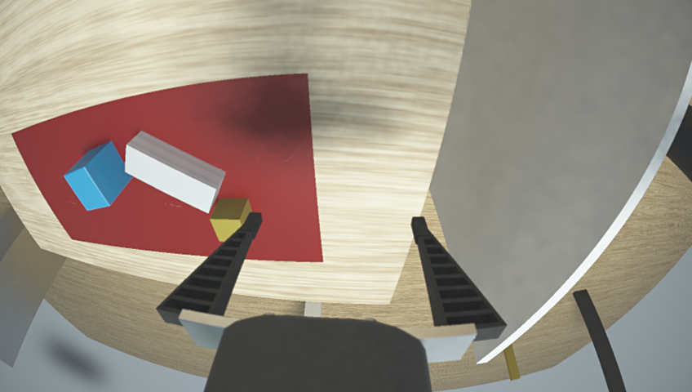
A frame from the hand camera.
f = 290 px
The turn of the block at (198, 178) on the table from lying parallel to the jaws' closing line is 31°.
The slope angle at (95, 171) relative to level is 90°.
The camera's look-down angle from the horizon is 50°.
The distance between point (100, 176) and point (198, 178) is 12 centimeters.
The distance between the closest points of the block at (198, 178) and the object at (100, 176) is 3 centimeters.
